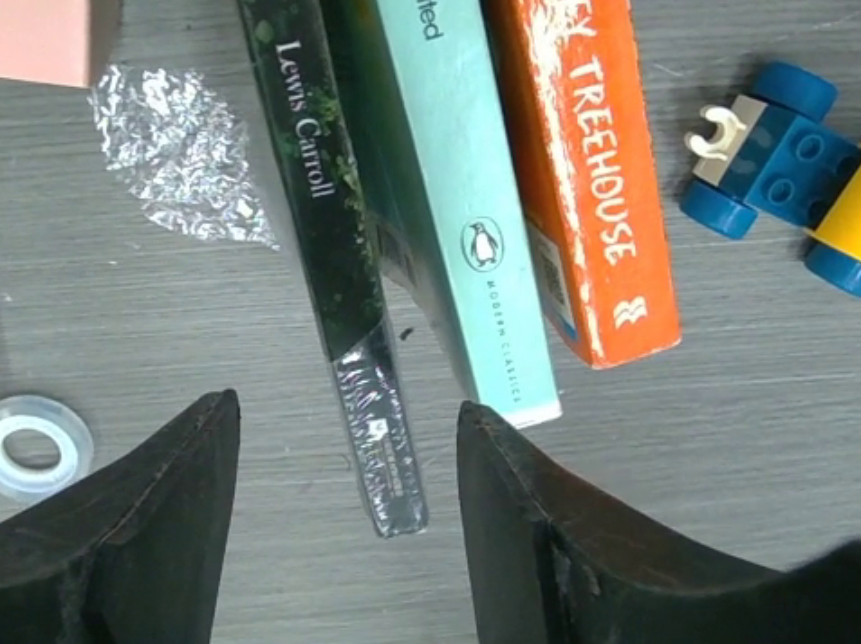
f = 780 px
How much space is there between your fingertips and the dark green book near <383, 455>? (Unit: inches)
1

